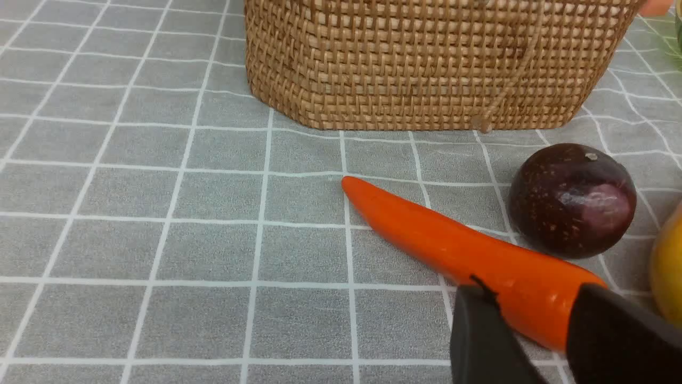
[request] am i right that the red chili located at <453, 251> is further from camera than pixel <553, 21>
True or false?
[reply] false
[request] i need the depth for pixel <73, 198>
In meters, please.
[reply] Depth: 0.257 meters.
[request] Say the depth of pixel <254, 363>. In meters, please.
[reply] That's 0.205 meters.
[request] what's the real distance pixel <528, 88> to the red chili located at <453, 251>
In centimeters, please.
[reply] My estimate is 15.2 centimeters.
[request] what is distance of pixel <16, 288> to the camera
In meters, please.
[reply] 0.216 meters or so.
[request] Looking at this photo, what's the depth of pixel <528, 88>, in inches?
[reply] It's 12.7 inches away.
